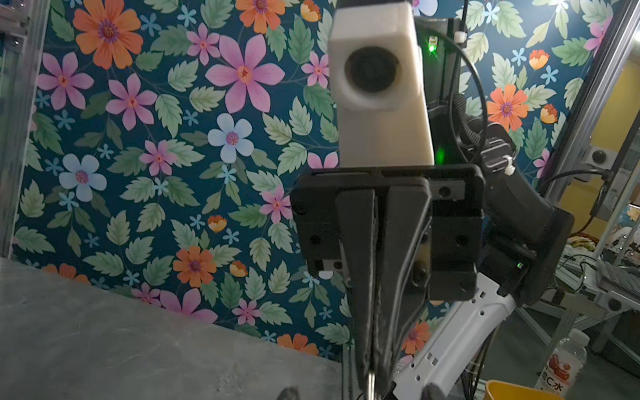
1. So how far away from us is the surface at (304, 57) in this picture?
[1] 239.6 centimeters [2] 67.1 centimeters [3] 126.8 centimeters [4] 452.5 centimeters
[2]
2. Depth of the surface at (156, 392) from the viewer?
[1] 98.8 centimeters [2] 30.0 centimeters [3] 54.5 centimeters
[3]
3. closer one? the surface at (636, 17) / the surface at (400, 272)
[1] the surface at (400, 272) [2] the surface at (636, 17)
[1]
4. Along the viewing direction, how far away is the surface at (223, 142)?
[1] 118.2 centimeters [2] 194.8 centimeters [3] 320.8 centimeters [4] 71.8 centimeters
[4]
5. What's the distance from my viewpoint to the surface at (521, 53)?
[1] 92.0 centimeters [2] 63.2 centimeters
[2]
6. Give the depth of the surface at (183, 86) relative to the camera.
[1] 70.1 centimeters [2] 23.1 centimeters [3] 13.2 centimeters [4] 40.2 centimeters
[1]
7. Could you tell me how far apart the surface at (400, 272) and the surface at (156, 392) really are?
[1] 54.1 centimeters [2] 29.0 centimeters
[1]
